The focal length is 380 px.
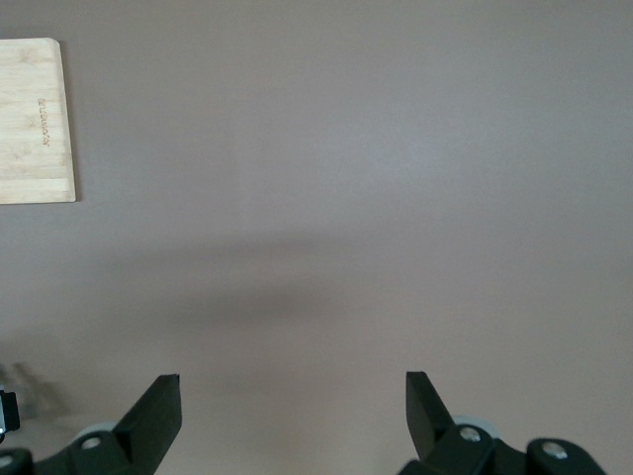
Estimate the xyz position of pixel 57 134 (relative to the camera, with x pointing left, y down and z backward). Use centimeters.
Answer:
(39.7, -16.0, -57.7)

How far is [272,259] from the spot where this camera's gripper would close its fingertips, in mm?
441

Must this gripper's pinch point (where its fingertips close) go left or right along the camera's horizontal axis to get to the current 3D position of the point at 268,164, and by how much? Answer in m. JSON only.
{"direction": "left", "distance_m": 0.066}

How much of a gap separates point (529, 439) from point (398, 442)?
213mm

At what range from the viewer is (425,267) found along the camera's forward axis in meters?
0.590

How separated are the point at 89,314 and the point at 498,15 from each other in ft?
2.554

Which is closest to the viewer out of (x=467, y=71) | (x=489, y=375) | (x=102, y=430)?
(x=102, y=430)

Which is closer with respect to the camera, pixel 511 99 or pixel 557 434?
pixel 511 99

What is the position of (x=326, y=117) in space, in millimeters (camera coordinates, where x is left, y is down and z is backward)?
(-12, -181, -568)

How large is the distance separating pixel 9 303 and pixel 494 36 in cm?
86.6

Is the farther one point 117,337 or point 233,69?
point 117,337

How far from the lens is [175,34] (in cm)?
56.3

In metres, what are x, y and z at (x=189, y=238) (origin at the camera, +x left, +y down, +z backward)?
(0.204, 0.000, -0.602)

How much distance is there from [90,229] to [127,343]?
0.197 metres

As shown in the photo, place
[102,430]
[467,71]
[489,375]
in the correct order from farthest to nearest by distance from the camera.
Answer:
1. [489,375]
2. [467,71]
3. [102,430]

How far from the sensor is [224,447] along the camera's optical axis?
64.7 cm

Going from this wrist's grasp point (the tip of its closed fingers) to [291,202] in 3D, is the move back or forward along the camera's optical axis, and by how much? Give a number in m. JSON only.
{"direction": "forward", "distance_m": 0.423}

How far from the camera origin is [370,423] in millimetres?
628

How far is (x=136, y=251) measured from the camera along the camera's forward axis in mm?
609

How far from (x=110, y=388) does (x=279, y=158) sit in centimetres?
48.0

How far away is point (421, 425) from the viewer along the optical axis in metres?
0.125

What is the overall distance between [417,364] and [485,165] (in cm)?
32.6

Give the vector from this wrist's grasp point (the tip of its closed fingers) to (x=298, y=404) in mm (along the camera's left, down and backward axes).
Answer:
(24, 213, -466)

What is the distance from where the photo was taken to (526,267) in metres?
0.583

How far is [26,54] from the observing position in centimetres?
56.6

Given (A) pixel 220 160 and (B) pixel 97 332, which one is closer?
(A) pixel 220 160

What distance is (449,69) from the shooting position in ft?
1.809
